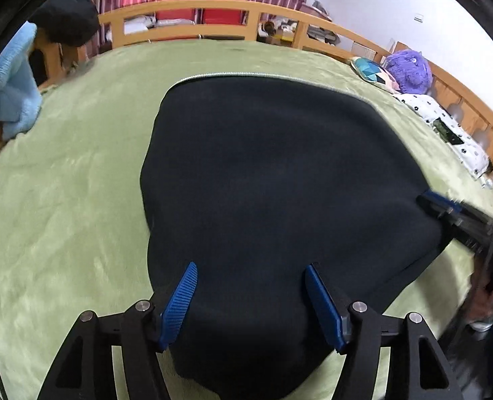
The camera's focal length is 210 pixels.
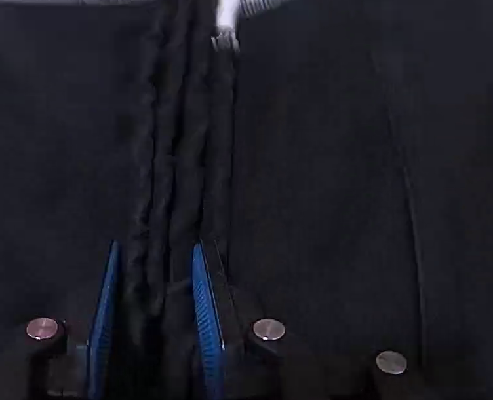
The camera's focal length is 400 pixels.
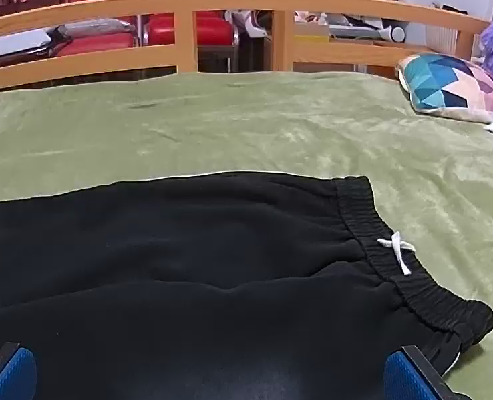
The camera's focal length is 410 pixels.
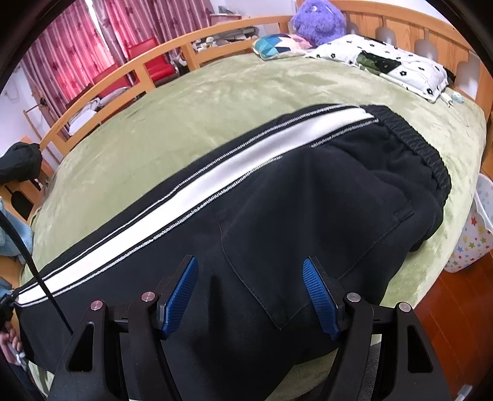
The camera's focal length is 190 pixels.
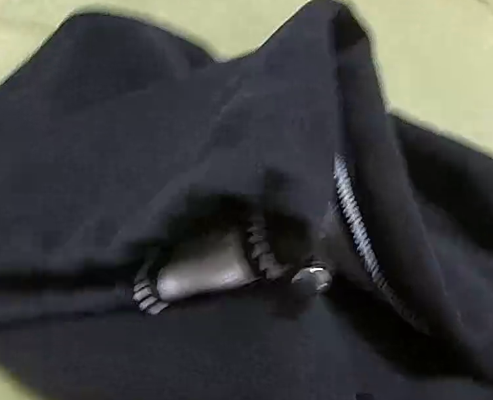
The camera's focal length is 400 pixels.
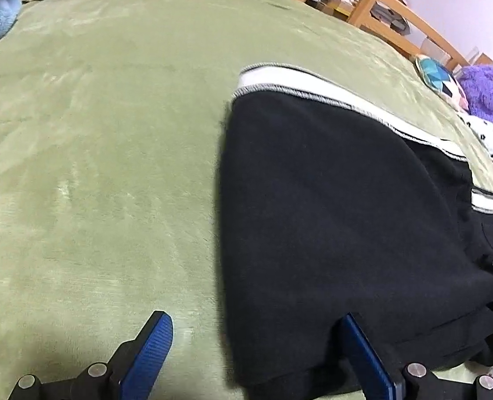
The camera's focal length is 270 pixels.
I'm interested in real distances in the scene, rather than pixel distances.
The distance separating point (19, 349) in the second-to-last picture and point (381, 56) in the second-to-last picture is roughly 37cm.
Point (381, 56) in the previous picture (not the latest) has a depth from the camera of 36cm.
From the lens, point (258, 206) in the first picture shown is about 13cm away.
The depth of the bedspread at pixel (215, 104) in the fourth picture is 46cm.
